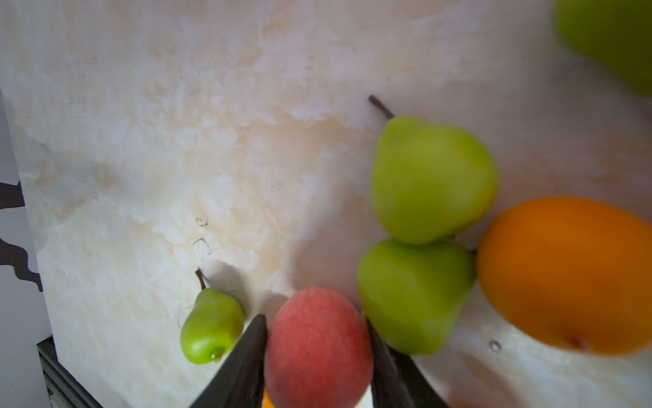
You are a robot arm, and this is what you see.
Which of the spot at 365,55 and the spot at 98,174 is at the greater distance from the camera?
the spot at 98,174

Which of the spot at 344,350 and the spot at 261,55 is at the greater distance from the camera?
the spot at 261,55

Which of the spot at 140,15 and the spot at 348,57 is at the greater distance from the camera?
the spot at 140,15

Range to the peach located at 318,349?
2.9 inches

